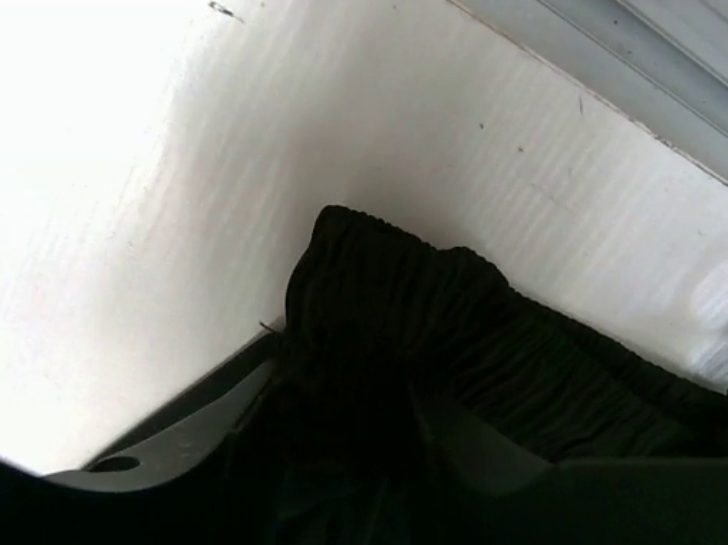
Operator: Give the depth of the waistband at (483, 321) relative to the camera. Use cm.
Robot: 13.8cm, roughly.
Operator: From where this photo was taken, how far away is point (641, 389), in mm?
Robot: 156mm.
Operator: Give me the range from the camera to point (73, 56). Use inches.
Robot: Roughly 4.2in.
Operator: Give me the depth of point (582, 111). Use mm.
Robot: 125mm, roughly.
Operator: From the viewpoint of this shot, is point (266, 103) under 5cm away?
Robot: No
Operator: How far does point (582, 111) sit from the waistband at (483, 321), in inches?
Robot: It comes to 2.1in.
